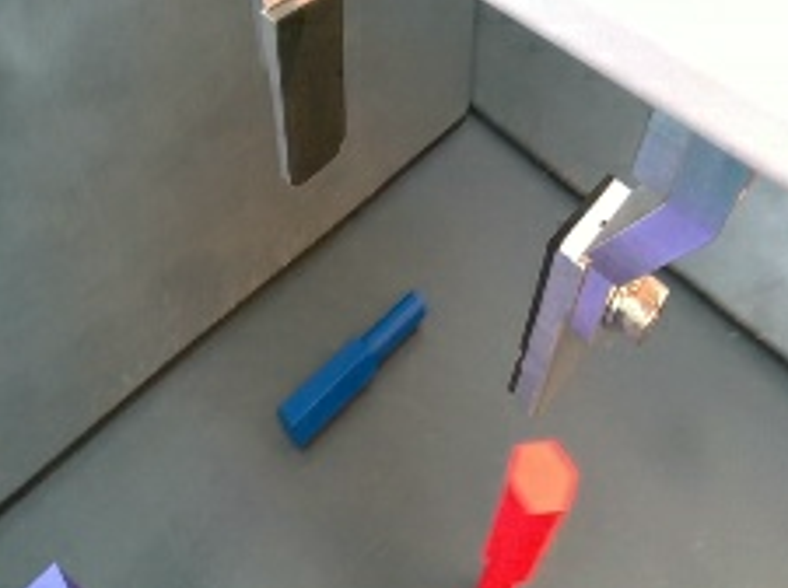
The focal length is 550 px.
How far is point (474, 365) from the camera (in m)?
0.332
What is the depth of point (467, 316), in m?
0.348
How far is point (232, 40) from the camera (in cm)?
32.8
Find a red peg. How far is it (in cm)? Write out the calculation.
Position in the image: (541, 488)
Edge pixels: (496, 523), (550, 537)
Span in the image = √((550 - 496)² + (537 - 523)²) = 56 px
True span ≈ 2.0 cm
Distance = focal length · true span / span in the image = 550 · 2.0 / 56 = 19.6 cm
